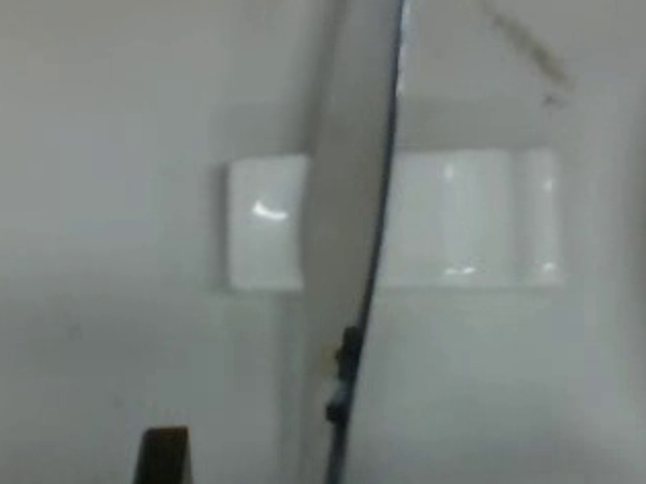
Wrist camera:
Question: How far does the surface at (288, 199) lie from the point of view of this shot (millimeters)?
Answer: roughly 283 millimetres

Question: How far back from the lens is the surface at (390, 304) (millimeters)?
Answer: roughly 289 millimetres

Question: I'm wondering how far the surface at (364, 361) is from the surface at (288, 199). Give it in millimeters.
Answer: roughly 42 millimetres

Question: Say the depth of the surface at (433, 134). Give it in millimeters.
Answer: roughly 291 millimetres

Question: Tell me the distance from the viewpoint to the surface at (364, 361). Give it in millimeters.
Answer: roughly 289 millimetres

Question: Kindly provide the distance between the surface at (390, 304) and the surface at (476, 175). Give it in millimeters.
Answer: roughly 37 millimetres

